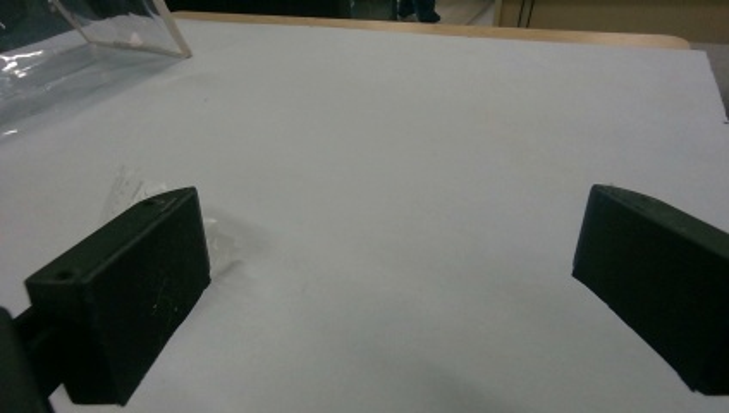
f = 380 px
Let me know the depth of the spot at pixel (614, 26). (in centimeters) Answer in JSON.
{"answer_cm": 118.4}
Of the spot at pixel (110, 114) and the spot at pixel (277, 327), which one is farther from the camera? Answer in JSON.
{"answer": "spot at pixel (110, 114)"}
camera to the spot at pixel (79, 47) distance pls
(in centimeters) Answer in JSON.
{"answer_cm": 52.8}
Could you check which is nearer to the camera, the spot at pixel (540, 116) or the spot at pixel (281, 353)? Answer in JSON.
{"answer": "spot at pixel (281, 353)"}
